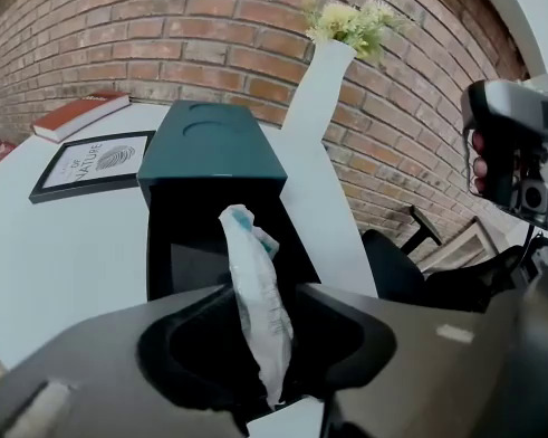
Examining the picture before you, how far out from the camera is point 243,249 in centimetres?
9.8

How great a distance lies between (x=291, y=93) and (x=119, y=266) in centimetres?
49.4

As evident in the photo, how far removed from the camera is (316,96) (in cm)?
27.6

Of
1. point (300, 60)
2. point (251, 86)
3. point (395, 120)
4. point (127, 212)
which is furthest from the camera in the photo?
point (395, 120)

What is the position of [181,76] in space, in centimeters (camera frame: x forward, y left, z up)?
(31.8, 24.2, 37.7)

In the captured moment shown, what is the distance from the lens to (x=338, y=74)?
9.53 inches

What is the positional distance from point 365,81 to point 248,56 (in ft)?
1.009

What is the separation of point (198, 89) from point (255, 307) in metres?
0.513

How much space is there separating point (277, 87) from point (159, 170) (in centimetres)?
39.0

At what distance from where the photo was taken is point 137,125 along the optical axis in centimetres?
27.6

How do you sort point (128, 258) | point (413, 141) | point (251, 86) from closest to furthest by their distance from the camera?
point (128, 258) < point (251, 86) < point (413, 141)

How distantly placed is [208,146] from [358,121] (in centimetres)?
45.4

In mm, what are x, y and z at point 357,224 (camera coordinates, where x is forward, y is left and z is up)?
(782, -406, -28)

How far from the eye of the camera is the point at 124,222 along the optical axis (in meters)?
0.157

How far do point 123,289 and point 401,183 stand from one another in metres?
0.827

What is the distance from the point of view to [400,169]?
537 millimetres

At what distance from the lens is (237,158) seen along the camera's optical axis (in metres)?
0.177

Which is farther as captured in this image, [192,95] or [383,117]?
[383,117]

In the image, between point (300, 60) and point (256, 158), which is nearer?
point (256, 158)

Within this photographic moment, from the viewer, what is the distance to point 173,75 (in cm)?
31.2

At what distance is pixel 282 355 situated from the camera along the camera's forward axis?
0.272 ft

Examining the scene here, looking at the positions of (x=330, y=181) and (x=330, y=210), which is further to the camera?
(x=330, y=181)

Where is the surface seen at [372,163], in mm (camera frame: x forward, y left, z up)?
(528, -345, 187)
